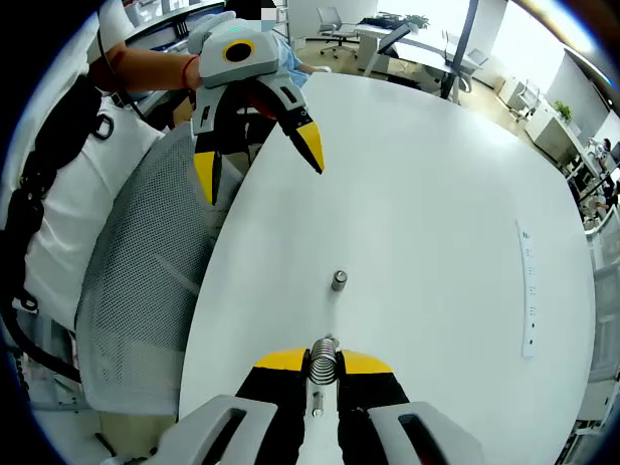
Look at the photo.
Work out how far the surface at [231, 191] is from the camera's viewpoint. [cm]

35.2 cm

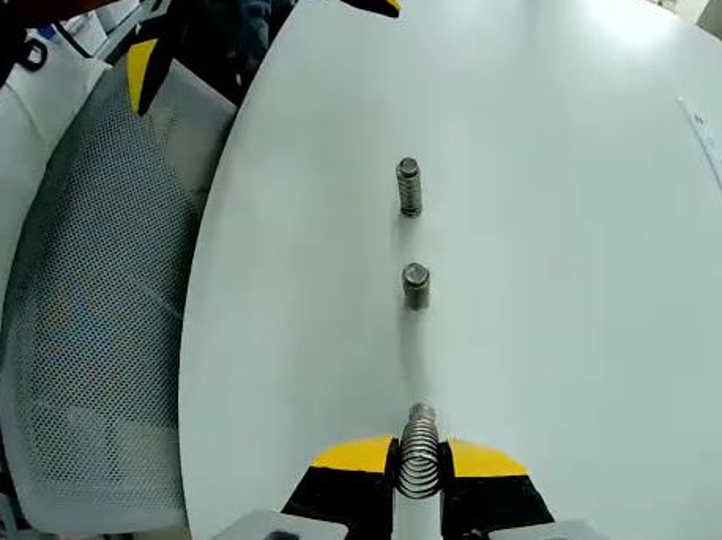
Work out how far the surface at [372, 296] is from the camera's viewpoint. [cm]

23.8 cm

